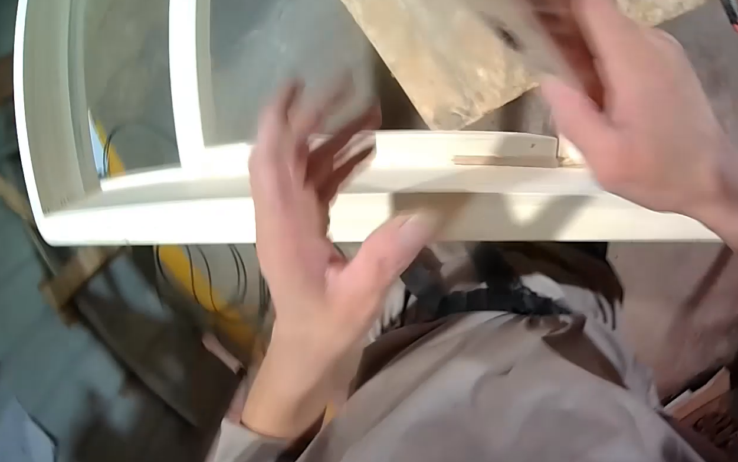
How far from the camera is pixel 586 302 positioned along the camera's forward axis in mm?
367

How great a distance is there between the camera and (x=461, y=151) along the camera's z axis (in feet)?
1.226

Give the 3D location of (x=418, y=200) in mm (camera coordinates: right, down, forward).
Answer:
(41, -25, 298)

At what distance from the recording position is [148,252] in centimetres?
155.1

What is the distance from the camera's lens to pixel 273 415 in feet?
0.882

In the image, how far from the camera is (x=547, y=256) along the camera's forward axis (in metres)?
0.425

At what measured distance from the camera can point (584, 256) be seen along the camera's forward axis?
1.509 feet

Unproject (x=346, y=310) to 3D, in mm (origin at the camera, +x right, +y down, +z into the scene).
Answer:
(-12, 39, 178)

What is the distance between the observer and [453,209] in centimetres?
29.3

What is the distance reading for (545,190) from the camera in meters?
0.284

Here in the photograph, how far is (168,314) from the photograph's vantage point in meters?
1.615

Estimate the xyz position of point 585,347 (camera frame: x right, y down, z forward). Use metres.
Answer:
(0.203, 0.113, 0.290)
